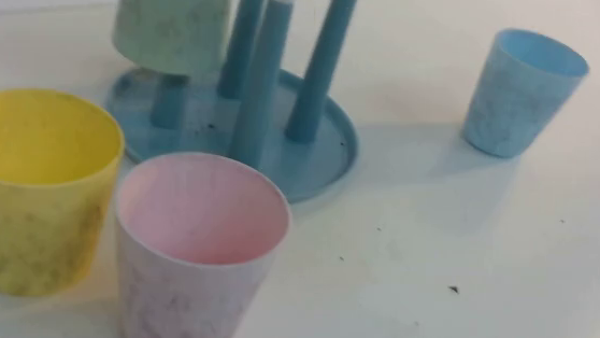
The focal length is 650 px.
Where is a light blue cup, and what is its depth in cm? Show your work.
Pixel: (523, 90)
Endpoints: (500, 158), (548, 38)
Apparent span = sqrt((548 - 500)^2 + (158 - 38)^2) = 129 px
True span ≈ 10.5 cm
Depth = focal length * true span / apparent span = 650 * 10.5 / 129 = 52.9 cm
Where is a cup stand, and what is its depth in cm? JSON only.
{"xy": [306, 152], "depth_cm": 49.3}
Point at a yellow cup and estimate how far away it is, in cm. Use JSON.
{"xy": [29, 188], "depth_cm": 27.8}
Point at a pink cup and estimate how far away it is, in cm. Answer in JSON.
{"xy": [199, 254], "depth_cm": 34.3}
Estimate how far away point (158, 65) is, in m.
0.428
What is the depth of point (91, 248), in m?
0.339
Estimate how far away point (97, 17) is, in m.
0.572
